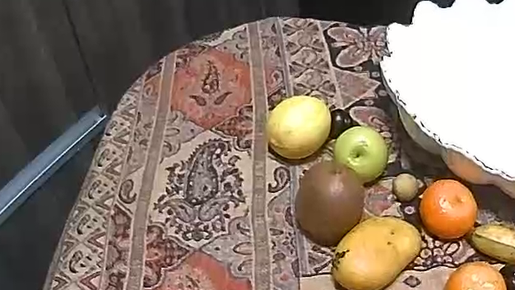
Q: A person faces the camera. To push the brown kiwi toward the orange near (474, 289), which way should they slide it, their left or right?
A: Left.
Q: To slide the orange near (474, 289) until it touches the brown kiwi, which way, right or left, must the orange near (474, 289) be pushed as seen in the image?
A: Left.
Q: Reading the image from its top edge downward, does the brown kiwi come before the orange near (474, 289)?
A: Yes.
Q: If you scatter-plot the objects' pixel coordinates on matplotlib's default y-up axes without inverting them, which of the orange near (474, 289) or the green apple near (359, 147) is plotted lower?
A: The green apple.
